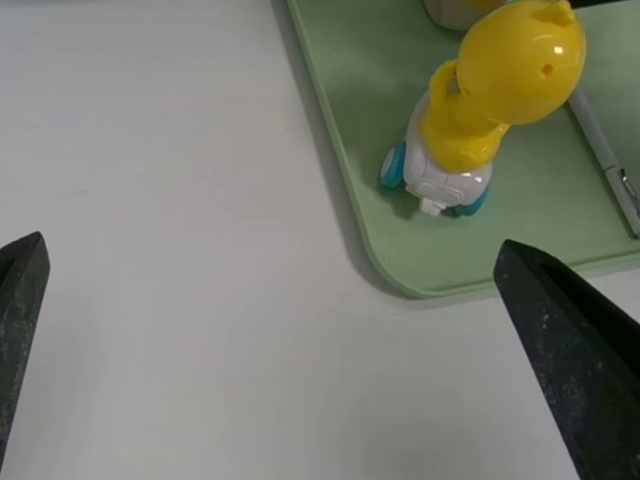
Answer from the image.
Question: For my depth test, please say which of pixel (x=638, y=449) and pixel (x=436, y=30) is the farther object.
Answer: Pixel (x=436, y=30)

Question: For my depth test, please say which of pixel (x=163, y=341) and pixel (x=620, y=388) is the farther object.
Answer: Pixel (x=163, y=341)

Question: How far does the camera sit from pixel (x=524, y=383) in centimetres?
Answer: 33.8 centimeters

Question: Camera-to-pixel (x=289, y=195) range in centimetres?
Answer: 34.3 centimeters

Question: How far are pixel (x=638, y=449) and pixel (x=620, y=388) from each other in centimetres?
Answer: 0.9 centimeters

